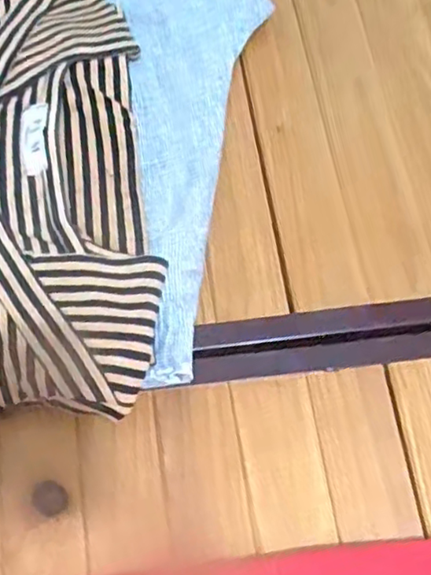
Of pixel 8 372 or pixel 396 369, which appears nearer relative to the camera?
pixel 8 372

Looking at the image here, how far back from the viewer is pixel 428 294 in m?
0.43

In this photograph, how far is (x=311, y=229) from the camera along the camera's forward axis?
448 mm

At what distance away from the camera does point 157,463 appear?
37.0 cm

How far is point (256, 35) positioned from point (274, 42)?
0.57 inches

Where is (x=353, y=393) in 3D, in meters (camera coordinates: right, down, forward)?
(0.088, 0.069, 0.399)

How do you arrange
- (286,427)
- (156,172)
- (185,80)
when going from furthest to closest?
(185,80), (156,172), (286,427)

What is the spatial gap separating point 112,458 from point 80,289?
10.5cm

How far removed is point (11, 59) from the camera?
453 mm

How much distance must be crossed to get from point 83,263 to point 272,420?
153 millimetres

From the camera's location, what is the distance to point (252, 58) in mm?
499

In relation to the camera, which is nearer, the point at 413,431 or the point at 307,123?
the point at 413,431

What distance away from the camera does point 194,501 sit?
0.36 metres

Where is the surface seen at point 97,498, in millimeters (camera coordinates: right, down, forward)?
(-71, 127, 355)

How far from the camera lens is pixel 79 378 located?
347 mm

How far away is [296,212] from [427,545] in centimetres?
23.3

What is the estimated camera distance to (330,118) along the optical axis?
49.1cm

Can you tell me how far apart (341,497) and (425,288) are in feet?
0.50

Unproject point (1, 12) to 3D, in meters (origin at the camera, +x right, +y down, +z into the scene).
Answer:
(-0.161, -0.202, 0.480)

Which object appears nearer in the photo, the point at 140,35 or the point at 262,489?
the point at 262,489

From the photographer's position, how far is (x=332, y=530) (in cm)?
35.9

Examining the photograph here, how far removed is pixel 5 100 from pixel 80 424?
23.2 centimetres

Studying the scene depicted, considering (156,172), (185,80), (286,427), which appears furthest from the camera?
(185,80)
